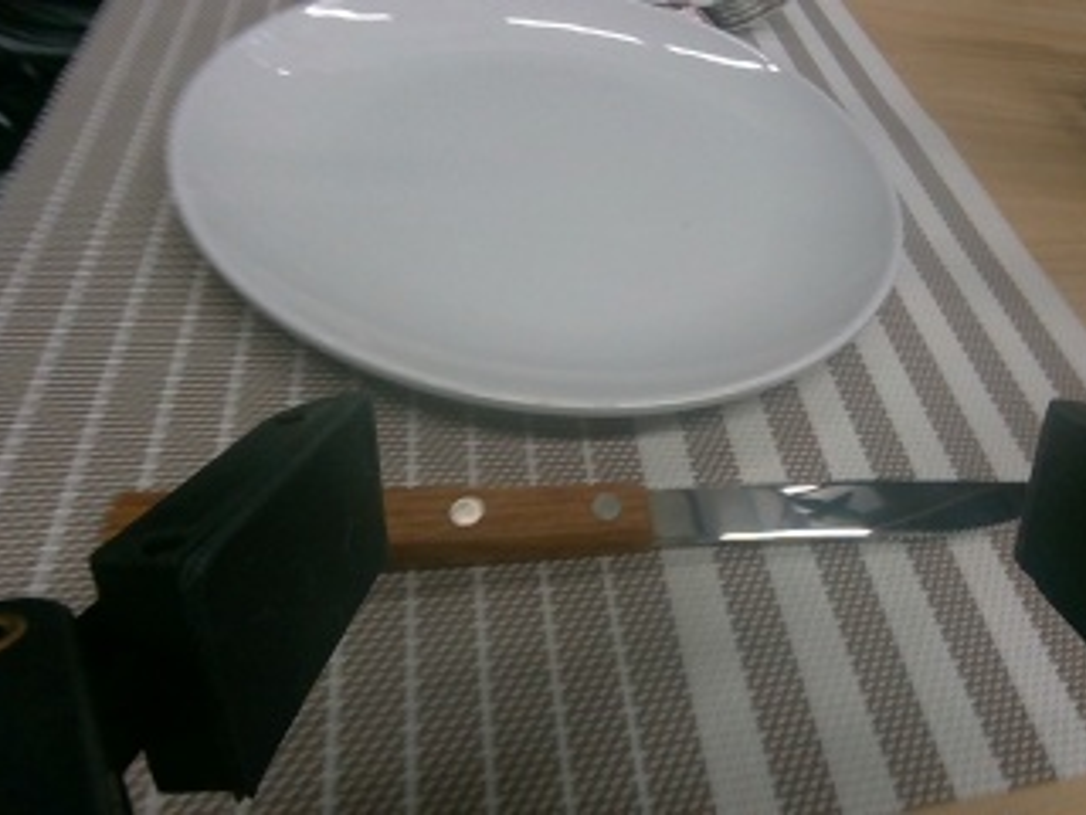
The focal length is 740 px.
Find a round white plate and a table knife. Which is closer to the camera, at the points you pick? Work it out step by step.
Round white plate: at (527, 195), depth ~ 21.9 cm
Table knife: at (453, 524), depth ~ 13.7 cm
Comparison: 13.7 < 21.9
Closer to the camera: table knife
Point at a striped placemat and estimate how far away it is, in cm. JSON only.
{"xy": [795, 677], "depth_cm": 14.2}
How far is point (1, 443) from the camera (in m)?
0.144
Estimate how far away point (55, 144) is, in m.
0.204
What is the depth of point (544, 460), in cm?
16.4
